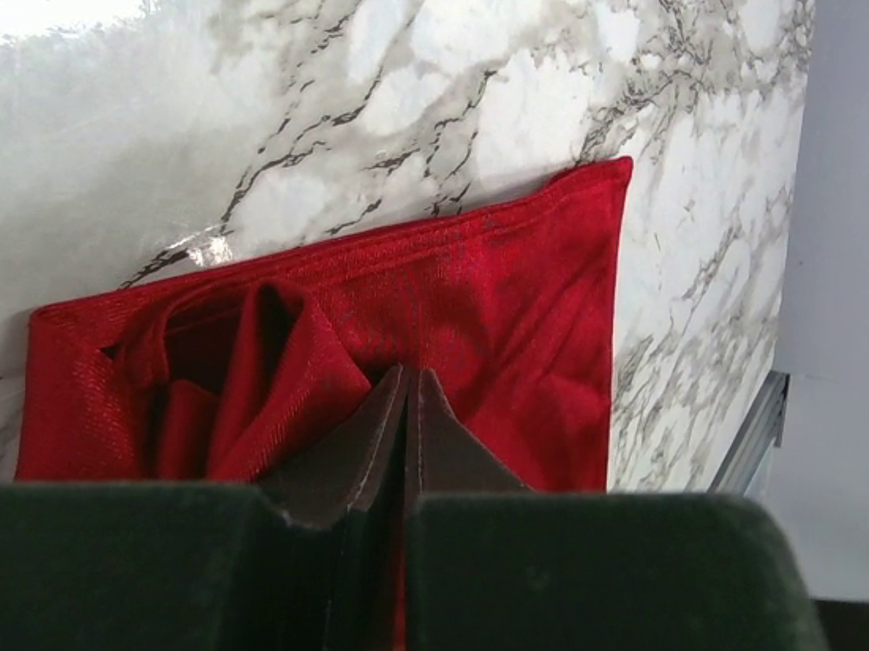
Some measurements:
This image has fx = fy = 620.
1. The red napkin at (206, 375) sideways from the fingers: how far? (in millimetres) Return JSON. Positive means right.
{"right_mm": -34}
